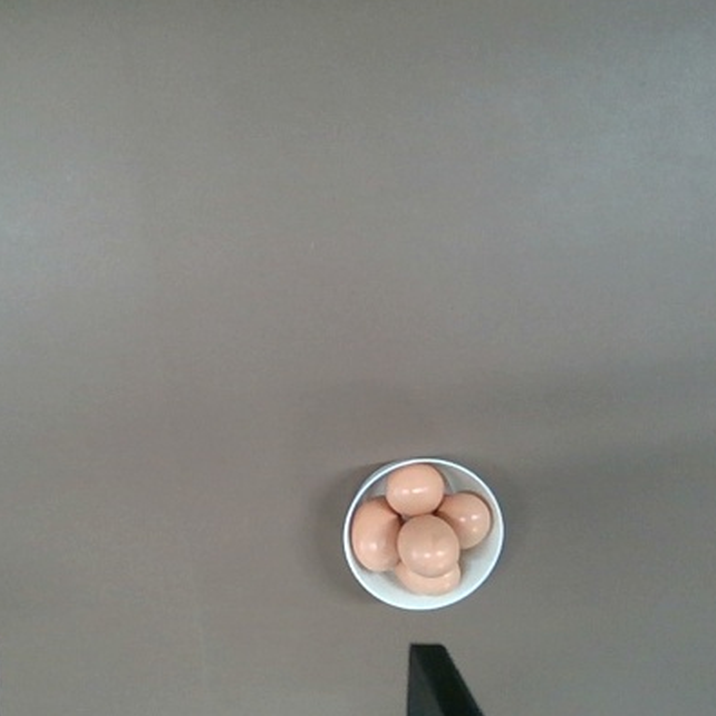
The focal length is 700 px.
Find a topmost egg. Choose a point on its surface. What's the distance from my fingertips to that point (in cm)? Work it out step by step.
Where the fingertips would meet: pixel (207, 658), depth ≈ 16.4 cm
Topmost egg: pixel (417, 483), depth ≈ 51.2 cm
Forward = object depth − fingertip depth = 51.2 − 16.4 = 34.8 cm
Right of the fingertips ≈ 13.0 cm
Down from the fingertips ≈ -0.2 cm
Straight-line distance = √(forward² + right² + down²) = √(34.8² + 13.0² + (-0.2)²) = 37.1 cm
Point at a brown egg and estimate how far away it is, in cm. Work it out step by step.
Pixel: (377, 522)
Edge pixels: (376, 499), (376, 570)
Size in the image = 570 − 499 = 71 px
Real size ≈ 5.3 cm
Distance = focal length × real size / size in the image = 700 × 5.3 / 71 = 52.3 cm
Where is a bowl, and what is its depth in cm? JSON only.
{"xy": [477, 562], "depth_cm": 53.1}
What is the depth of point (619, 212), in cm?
52.6
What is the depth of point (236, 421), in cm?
55.6
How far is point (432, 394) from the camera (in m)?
0.551
